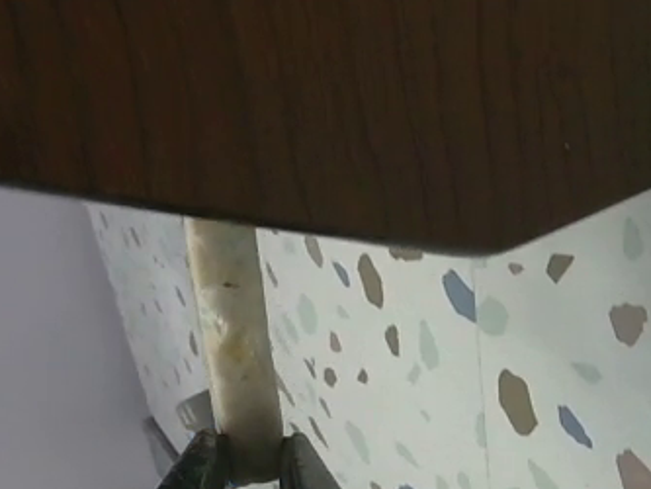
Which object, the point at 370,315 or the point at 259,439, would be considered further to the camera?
the point at 370,315

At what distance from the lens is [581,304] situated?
6.81 inches

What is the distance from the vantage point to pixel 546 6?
0.363ft

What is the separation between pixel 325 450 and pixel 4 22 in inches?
11.88

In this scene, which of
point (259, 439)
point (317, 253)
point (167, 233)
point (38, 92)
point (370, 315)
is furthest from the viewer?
point (167, 233)

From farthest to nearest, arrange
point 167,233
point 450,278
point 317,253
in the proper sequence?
point 167,233, point 317,253, point 450,278

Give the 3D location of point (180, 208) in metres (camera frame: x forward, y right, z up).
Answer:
(0.093, -0.017, 0.004)

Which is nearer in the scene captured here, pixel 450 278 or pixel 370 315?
pixel 450 278

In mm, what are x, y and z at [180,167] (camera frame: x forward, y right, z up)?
(91, -17, 9)

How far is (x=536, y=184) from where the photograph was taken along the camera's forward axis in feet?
0.39

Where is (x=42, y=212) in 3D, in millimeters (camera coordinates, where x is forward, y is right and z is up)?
(748, -279, 32)

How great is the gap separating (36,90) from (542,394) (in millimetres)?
152

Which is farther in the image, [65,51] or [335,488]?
[335,488]

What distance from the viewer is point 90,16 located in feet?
0.27

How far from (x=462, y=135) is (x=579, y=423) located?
10.4cm

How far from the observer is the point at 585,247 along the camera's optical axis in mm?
167

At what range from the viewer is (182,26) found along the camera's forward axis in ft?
0.29

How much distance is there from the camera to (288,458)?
118 mm

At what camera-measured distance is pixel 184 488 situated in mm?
101

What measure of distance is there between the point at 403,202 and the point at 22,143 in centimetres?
5.0

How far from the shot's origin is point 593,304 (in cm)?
17.0

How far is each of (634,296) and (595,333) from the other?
16 mm

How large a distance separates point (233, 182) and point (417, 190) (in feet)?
0.09
